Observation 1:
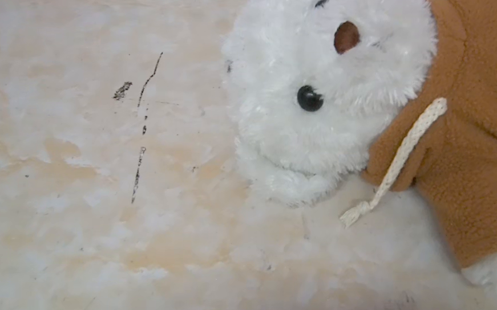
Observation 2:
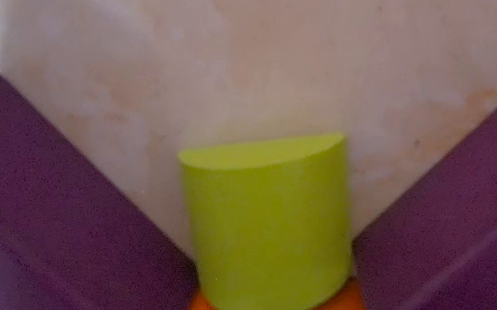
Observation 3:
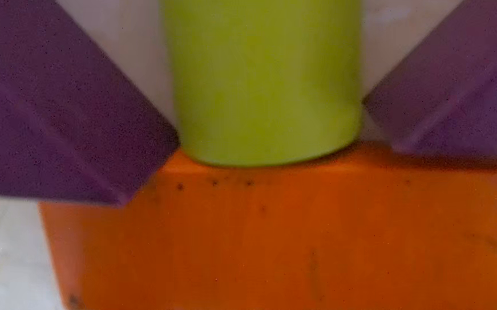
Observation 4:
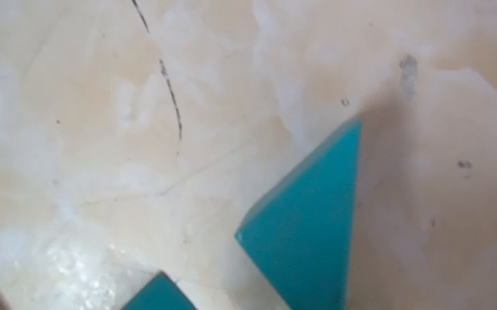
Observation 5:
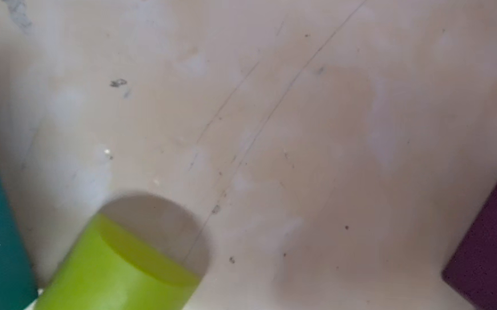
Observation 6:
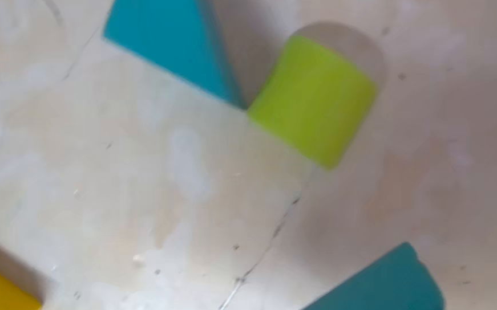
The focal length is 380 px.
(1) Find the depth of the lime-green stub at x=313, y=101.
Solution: 11.7 cm.
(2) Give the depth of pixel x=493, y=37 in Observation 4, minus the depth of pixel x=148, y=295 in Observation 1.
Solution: -8.2 cm.
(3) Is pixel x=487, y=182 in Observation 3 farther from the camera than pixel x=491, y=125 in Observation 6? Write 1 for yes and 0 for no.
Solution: 0
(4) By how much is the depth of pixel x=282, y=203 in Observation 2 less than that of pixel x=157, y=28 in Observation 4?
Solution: 5.7 cm.
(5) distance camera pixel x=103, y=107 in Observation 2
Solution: 8.5 cm.
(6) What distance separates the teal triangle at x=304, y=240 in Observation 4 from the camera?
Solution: 9.1 cm.
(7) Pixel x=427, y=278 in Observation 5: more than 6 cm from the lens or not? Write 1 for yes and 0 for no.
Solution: 1
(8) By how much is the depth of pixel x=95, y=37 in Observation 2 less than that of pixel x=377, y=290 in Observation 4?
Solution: 3.6 cm.
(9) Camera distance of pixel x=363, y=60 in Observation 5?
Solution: 11.5 cm.
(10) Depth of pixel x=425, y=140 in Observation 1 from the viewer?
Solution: 18.6 cm.
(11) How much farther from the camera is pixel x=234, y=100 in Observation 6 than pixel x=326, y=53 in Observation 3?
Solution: 5.2 cm.
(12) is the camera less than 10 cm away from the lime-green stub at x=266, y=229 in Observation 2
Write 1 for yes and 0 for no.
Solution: 1
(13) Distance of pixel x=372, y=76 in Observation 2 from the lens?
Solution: 7.7 cm.
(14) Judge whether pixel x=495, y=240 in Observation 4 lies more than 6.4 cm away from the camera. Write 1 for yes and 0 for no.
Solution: 1
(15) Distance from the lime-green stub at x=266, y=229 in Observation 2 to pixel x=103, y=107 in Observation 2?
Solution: 4.3 cm.
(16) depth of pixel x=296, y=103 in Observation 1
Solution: 19.5 cm.
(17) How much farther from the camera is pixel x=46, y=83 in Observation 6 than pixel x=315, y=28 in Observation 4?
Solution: 2.7 cm.
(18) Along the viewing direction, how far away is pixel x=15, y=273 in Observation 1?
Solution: 20.5 cm.
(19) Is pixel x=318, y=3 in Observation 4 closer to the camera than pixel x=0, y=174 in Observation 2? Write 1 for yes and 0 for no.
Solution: 0
